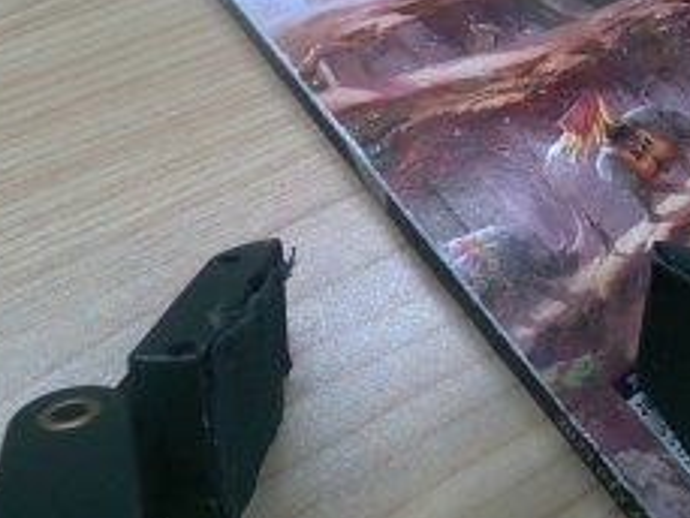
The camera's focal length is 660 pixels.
(1) In this image, which is closer: pixel x=480, y=438 or pixel x=510, y=1? Return JSON.
Solution: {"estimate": "pixel x=480, y=438"}
(2) Is pixel x=426, y=146 in front of pixel x=218, y=272, as seen from the camera? Return JSON.
Solution: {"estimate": false}
(3) Are the camera and pixel x=480, y=161 separated by more than 6.3 cm? Return JSON.
Solution: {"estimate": true}
(4) I'd like the distance from the camera to pixel x=348, y=251. (Unit: centimetres) Return JSON.
Solution: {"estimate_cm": 12.1}
(5) Let me know the depth of pixel x=393, y=245. (Unit: centimetres) Return JSON.
Solution: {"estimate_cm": 12.2}
(6) Measure how far pixel x=480, y=161 and pixel x=348, y=251 are from each other. (Unit: centimetres) Return JSON.
Solution: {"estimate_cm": 3.2}
(7) Roughly how far is pixel x=480, y=438 from pixel x=510, y=1 in the actual scene in centimetres? Return JSON.
Solution: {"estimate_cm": 10.2}
